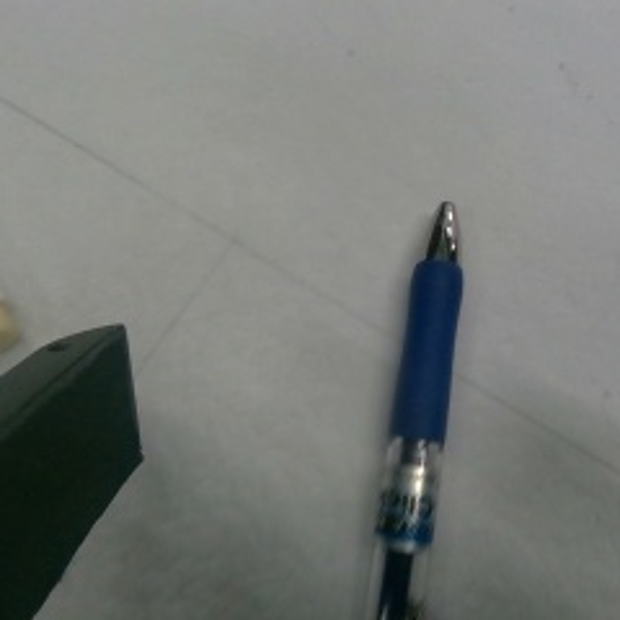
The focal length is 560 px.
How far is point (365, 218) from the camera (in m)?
0.137
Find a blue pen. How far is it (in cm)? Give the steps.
Position in the image: (422, 375)
Opposite edges: (392, 408), (449, 415)
Size in pixels = sqrt((449 - 392)**2 + (415 - 408)**2) = 57 px
Physical size ~ 1.2 cm
Distance = focal length * physical size / size in pixels = 560 * 1.2 / 57 = 11.8 cm
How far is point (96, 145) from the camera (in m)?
0.140
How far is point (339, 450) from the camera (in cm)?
12.3
